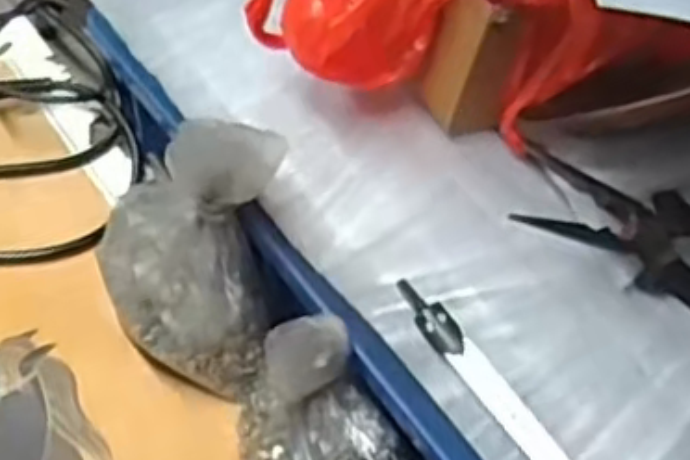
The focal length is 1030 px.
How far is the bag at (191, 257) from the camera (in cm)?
48.8
